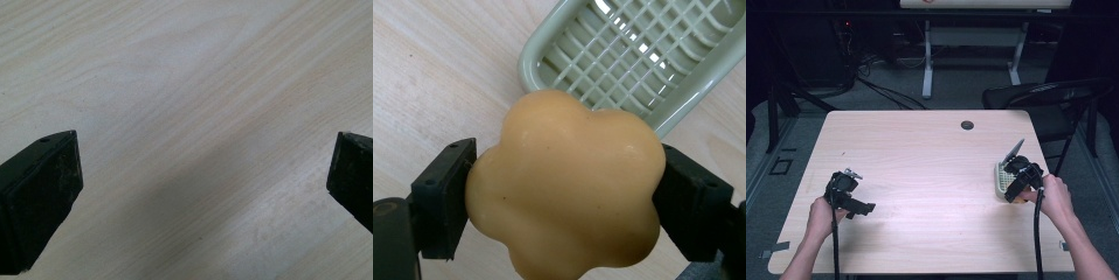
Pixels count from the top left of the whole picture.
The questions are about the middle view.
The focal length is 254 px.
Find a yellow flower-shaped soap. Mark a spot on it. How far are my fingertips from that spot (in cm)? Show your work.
Where the fingertips would meet: at (554, 154), depth ~ 11.2 cm
Yellow flower-shaped soap: at (567, 185), depth ~ 7.0 cm
Ahead = object depth - fingertip depth = 7.0 - 11.2 = -4.2 cm
Right of the fingertips ~ 0.0 cm
Down from the fingertips ~ 0.6 cm
Distance = sqrt(ahead**2 + right**2 + down**2) = sqrt((-4.2)**2 + 0.0**2 + 0.6**2) = 4.2 cm
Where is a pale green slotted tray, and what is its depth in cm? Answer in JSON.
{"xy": [648, 53], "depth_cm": 14.6}
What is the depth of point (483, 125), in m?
0.161
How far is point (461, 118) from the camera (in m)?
0.160
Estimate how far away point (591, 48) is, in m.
0.146
